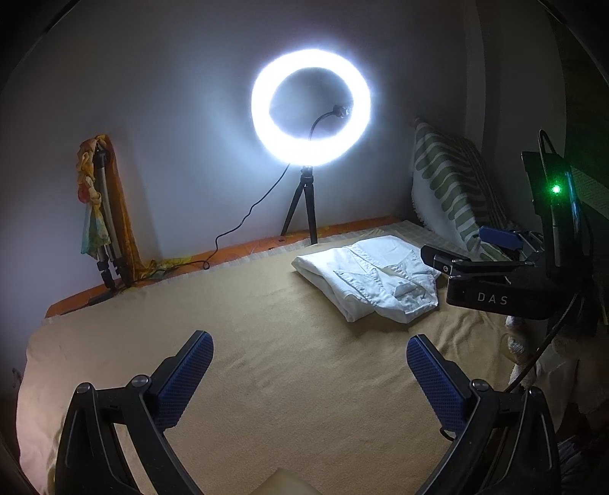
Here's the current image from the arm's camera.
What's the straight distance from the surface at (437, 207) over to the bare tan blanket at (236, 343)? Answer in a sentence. They're about 78 centimetres apart.
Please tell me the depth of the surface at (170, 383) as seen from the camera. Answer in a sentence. I'd say 7 centimetres.
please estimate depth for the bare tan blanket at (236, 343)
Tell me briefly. Estimated at 32 centimetres.
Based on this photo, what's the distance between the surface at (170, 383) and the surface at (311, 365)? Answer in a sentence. My estimate is 25 centimetres.
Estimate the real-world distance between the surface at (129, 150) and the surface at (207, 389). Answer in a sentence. It's about 47 centimetres.
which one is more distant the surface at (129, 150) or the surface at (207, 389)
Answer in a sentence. The surface at (129, 150) is farther.
